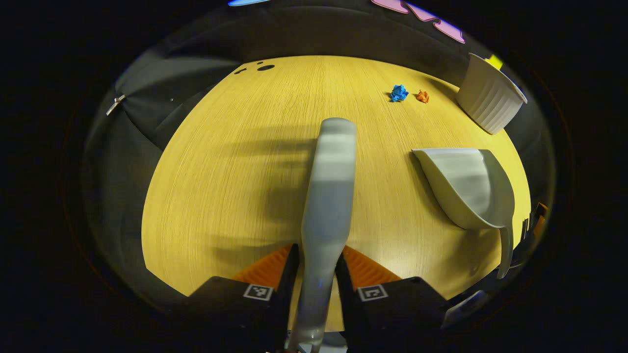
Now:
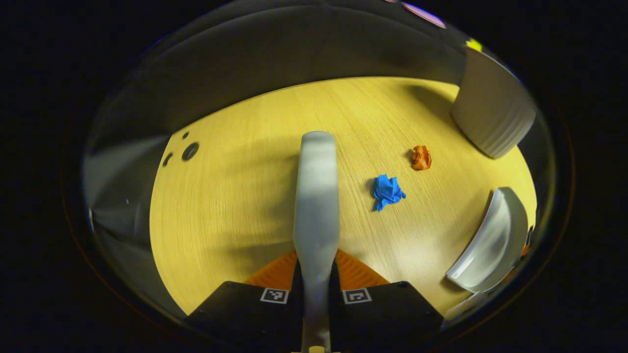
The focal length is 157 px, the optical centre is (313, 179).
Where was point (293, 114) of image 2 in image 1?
[345, 65]
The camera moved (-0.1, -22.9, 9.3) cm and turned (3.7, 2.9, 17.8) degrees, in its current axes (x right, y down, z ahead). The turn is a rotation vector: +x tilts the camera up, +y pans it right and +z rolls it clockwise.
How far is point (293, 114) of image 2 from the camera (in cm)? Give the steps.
Match in image 1: (345, 65)
Lens distortion: too large to triangulate
Depth ≈ 27.1 cm
